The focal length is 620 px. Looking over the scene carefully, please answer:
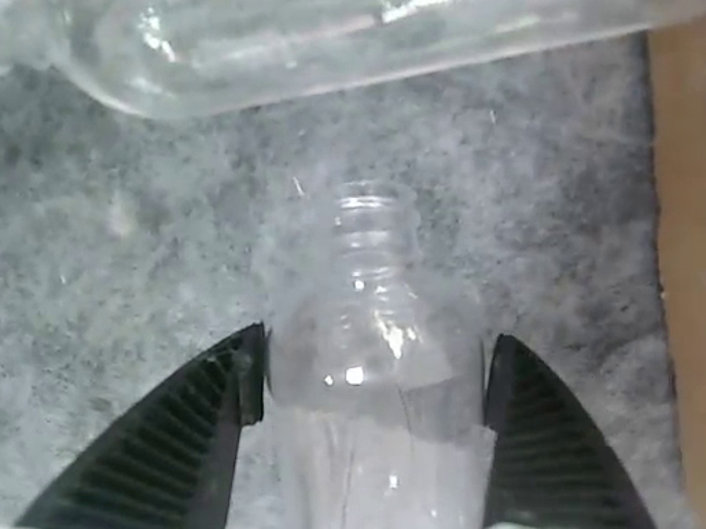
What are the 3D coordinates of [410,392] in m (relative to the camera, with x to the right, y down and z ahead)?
(0.012, 0.026, 0.126)

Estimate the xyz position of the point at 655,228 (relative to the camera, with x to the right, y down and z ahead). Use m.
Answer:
(0.071, -0.008, 0.148)

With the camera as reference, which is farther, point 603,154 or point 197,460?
point 603,154

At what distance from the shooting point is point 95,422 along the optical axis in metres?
0.140

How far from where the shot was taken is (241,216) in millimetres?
131

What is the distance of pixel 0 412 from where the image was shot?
0.137 meters

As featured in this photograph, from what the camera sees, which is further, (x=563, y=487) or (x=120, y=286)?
(x=120, y=286)

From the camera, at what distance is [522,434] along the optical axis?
0.103m

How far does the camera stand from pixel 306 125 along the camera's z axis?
12.6 centimetres

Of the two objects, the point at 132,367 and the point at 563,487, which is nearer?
the point at 563,487

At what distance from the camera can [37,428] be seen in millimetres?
139

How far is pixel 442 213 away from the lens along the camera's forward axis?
14.1 cm

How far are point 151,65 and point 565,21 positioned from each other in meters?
0.082

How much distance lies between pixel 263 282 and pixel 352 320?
23 mm

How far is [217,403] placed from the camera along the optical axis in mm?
110

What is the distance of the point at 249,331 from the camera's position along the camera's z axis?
5.10 inches

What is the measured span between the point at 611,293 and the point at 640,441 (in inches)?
1.73

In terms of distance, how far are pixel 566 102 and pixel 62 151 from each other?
0.105 metres

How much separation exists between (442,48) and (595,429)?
0.248 feet

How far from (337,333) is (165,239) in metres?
0.041

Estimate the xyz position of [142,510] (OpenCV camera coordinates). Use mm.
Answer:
(-29, 34, 85)
